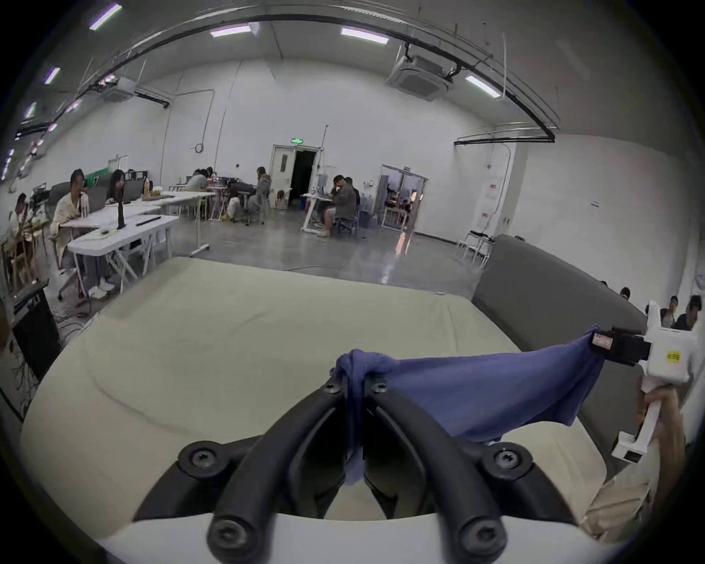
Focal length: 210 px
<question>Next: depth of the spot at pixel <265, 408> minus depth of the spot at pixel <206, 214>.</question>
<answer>around -3.3 metres</answer>
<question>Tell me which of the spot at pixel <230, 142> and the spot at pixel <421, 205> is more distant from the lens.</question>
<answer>the spot at pixel <421, 205></answer>
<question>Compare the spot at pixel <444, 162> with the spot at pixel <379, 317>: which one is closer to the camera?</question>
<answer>the spot at pixel <379, 317></answer>
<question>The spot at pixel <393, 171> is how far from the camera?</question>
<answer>around 6.3 metres</answer>
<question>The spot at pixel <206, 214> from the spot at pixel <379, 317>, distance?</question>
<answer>around 4.7 metres</answer>
